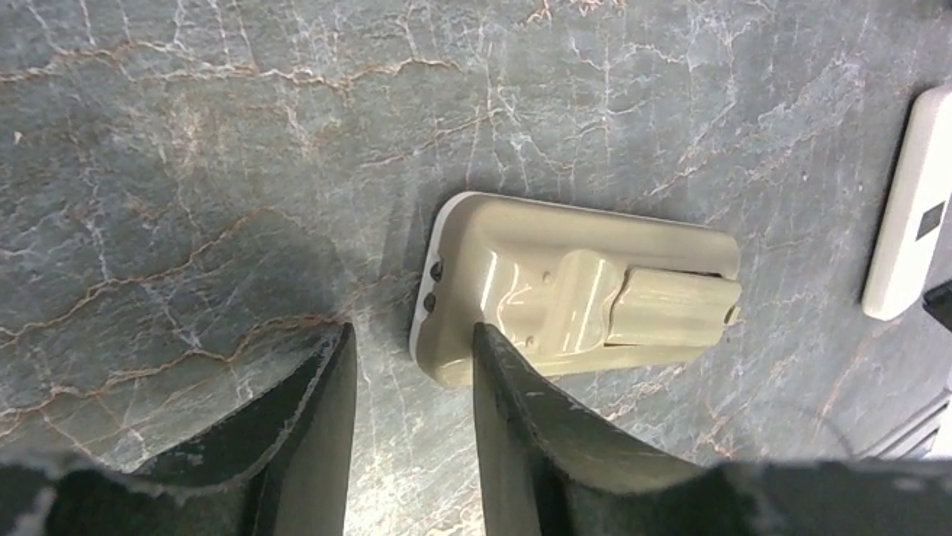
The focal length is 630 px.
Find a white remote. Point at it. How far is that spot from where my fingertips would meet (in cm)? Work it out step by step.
Where the fingertips would meet: pixel (412, 339), depth ≈ 14.9 cm
White remote: pixel (946, 105), depth ≈ 32.5 cm
Ahead = object depth − fingertip depth = 32.5 − 14.9 = 17.6 cm
Right of the fingertips ≈ 27.7 cm
Down from the fingertips ≈ -10.0 cm
Straight-line distance = √(ahead² + right² + down²) = √(17.6² + 27.7² + (-10.0)²) = 34.3 cm
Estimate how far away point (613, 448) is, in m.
0.08
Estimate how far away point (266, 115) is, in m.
0.12
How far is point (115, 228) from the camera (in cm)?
11.4
